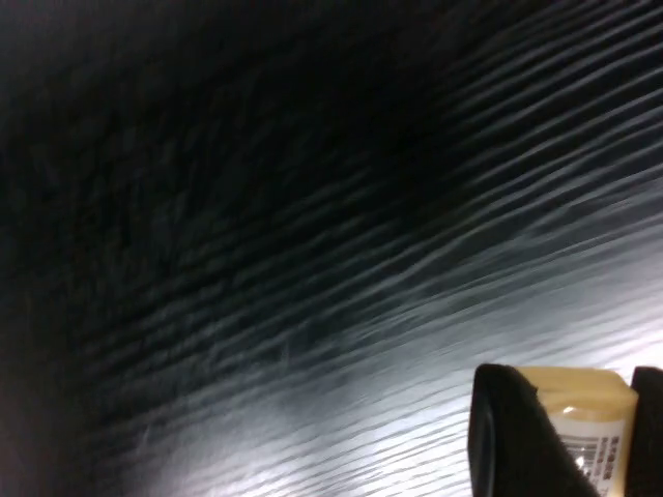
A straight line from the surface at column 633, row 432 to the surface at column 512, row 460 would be 4 centimeters long.
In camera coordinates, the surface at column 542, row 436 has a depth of 9 centimeters.
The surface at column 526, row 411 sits 9 centimeters from the camera.
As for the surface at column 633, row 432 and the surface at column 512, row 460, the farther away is the surface at column 633, row 432.
